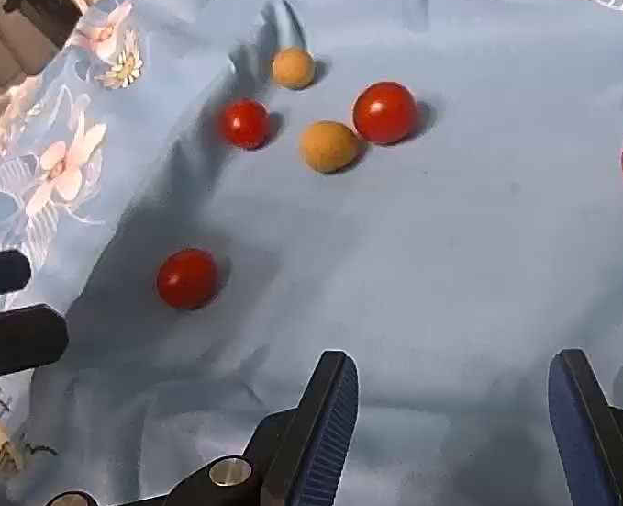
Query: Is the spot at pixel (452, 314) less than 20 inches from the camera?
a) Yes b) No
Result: a
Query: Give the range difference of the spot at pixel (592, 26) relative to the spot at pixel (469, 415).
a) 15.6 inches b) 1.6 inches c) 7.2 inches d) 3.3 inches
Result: d
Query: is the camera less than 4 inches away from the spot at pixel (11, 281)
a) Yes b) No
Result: b
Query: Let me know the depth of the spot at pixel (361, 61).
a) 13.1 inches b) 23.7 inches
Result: a
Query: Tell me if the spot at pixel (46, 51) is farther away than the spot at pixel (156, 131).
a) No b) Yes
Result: b
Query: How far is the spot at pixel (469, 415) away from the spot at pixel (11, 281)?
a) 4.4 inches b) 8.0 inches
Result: b
